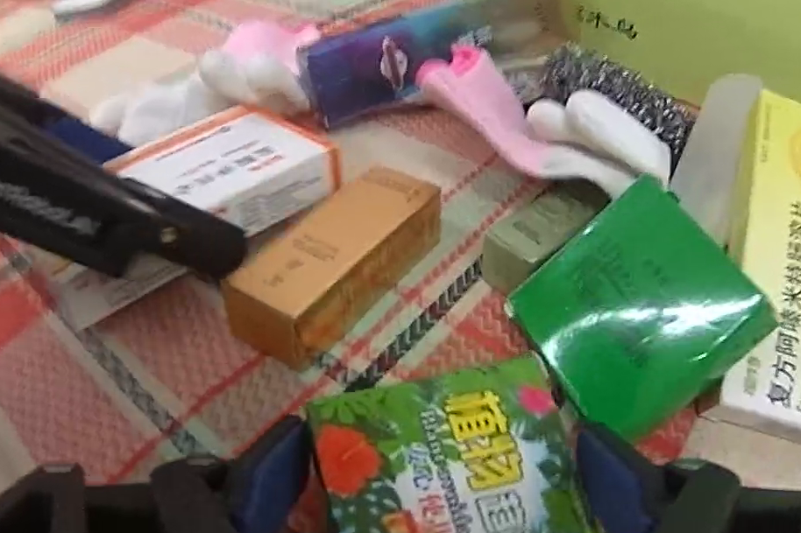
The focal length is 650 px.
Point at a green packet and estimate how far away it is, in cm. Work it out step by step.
Pixel: (641, 312)
Edges: (562, 384), (717, 244)
Size in pixels = sqrt((717 - 562)^2 + (384 - 244)^2) = 209 px
Real size: about 6.0 cm
Depth = focal length * real size / size in pixels = 650 * 6.0 / 209 = 18.7 cm
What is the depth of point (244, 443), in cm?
17.9
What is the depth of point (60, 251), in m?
0.14
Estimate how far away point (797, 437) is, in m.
0.18
